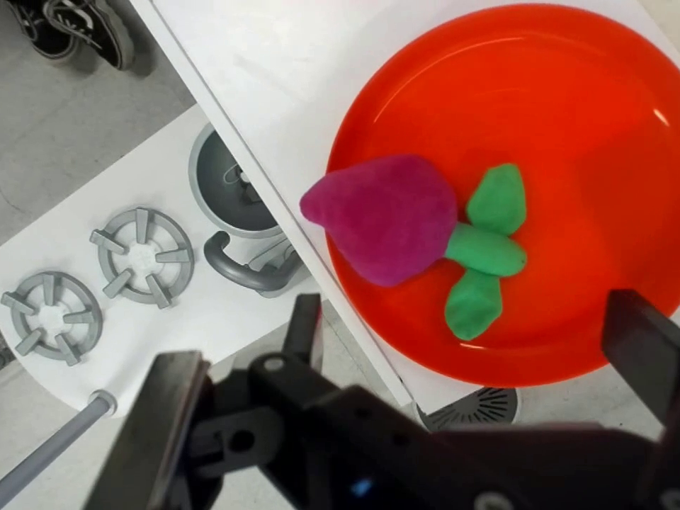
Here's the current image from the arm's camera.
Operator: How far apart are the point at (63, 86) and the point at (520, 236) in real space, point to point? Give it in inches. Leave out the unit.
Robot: 46.8
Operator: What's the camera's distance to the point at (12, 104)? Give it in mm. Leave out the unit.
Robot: 1196
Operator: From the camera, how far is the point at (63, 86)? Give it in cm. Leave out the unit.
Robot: 116.5
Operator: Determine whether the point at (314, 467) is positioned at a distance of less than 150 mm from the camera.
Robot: Yep
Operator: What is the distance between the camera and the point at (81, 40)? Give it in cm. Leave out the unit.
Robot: 106.8
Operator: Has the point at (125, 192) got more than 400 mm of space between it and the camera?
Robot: Yep
